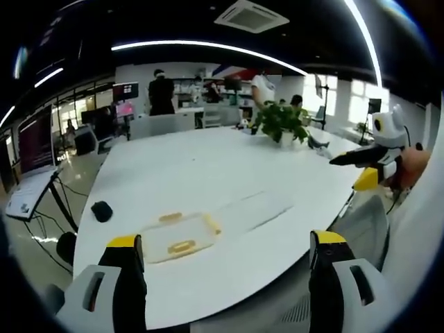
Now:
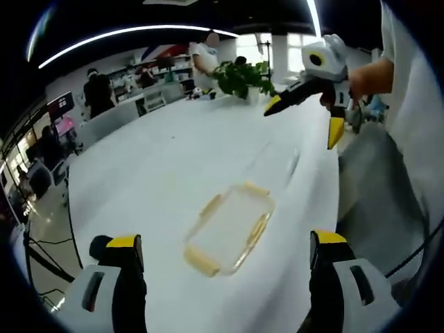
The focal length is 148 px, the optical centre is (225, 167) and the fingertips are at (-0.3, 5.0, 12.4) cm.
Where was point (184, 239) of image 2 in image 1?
[141, 229]
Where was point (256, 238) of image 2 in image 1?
[180, 254]
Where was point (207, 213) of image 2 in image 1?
[166, 221]
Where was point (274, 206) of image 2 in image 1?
[214, 243]
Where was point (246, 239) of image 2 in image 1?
[168, 248]
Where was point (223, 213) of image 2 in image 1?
[176, 227]
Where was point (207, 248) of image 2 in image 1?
[150, 241]
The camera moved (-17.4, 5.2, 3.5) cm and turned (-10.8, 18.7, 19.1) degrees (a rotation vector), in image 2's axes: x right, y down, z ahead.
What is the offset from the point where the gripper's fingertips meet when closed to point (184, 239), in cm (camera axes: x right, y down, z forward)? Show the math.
In image 1: (141, 229)
Lens distortion: too large to triangulate
Estimated depth ≈ 23.7 cm
Right of the camera ≈ -7.6 cm
Down from the camera ≈ 13.2 cm
From the fingertips = (right, down, depth) − fingertips = (-7.6, 13.2, 23.7) − (-0.3, 5.0, 12.4) = (-7.3, 8.2, 11.3) cm
Would the fingertips close on that exact spot? no
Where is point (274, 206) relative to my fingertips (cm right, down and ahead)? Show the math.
In image 1: (214, 243)
Lens distortion: small
With the camera's turn undone = (214, 243) rotated by (10.8, -18.7, -19.1) degrees = (187, 221)
Disparity in x = 187 − 274 = -87 px
Pixels from centre = 187 − 225 = -38 px
Depth = (focal length × move right − pixels from centre × move ahead) ÷ disparity = (148 × (-17.4) − (-38) × 3.5) ÷ (-87) = (-2575.2 − (-133)) ÷ (-87) = -2442.2 ÷ (-87) = 28.1 cm
Right of the camera ≈ 9.9 cm
Down from the camera ≈ 8.0 cm
From the fingertips = (right, down, depth) − fingertips = (9.9, 8.0, 28.1) − (-0.3, 5.0, 12.4) = (10.2, 3.0, 15.7) cm
Would the fingertips close on that exact spot? no
